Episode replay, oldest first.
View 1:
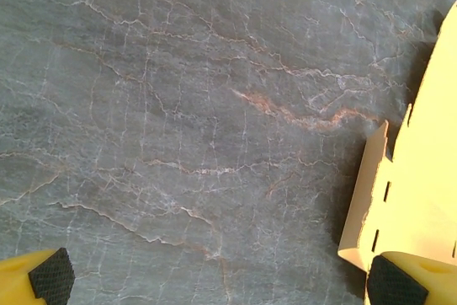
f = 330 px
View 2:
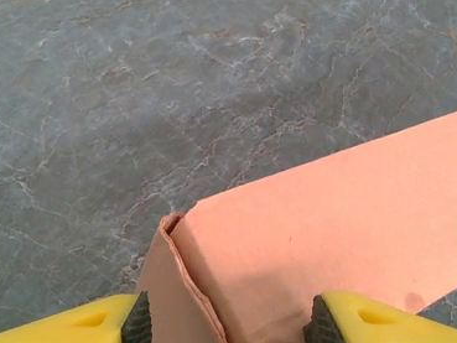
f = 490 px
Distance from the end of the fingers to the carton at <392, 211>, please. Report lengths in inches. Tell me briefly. 2.0 inches from the fingertips.
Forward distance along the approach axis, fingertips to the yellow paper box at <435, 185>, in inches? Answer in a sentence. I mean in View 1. The yellow paper box at <435, 185> is 8.6 inches ahead.
